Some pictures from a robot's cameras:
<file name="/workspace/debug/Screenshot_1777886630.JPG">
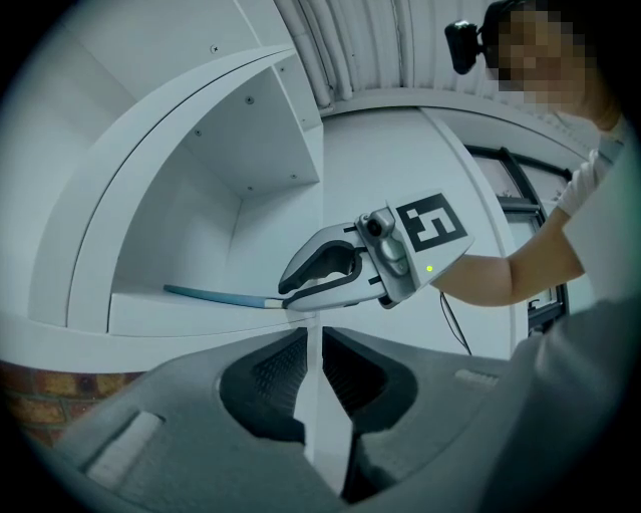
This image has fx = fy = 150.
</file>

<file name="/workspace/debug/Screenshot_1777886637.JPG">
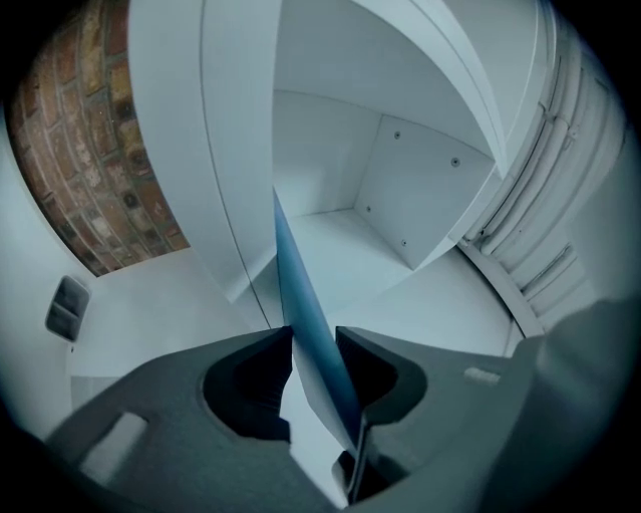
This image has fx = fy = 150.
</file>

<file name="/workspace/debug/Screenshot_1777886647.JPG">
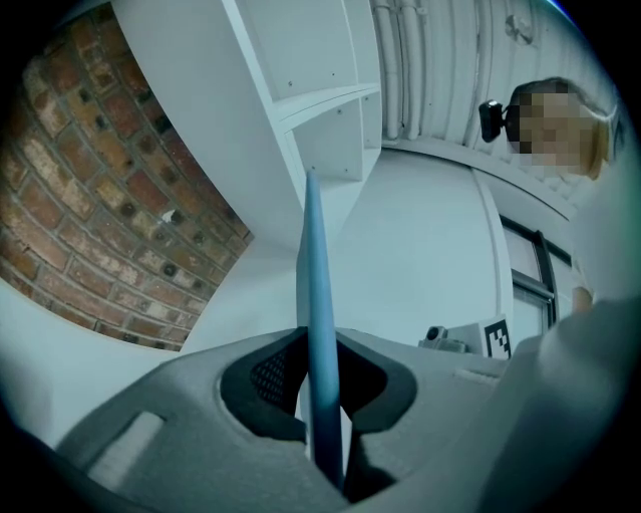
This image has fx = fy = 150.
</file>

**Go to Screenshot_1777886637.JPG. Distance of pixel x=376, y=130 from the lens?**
It's 26.4 cm away.

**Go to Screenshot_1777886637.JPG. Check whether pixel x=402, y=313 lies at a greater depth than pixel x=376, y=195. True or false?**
True

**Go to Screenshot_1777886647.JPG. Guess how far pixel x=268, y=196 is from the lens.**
24.1 cm or so.

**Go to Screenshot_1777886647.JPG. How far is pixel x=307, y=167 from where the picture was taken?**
I'd say 51.9 cm.

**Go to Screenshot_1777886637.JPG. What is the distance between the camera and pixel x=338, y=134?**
The depth is 24.6 cm.

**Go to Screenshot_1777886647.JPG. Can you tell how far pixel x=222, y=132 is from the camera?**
Somewhere near 15.1 cm.

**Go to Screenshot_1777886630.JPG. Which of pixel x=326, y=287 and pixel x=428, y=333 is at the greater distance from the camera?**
Pixel x=428, y=333, I'd say.

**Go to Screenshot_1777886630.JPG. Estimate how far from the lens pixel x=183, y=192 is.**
Around 22.8 cm.

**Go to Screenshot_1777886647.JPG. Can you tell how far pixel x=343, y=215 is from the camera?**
Roughly 41.6 cm from the viewpoint.

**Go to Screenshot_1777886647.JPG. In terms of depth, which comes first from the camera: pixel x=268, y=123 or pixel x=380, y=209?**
Closer: pixel x=268, y=123

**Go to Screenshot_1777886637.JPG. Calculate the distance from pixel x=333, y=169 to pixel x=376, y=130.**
Estimated: 13.4 cm.

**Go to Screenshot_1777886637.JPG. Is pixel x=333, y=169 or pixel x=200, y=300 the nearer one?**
Pretty sure it's pixel x=200, y=300.

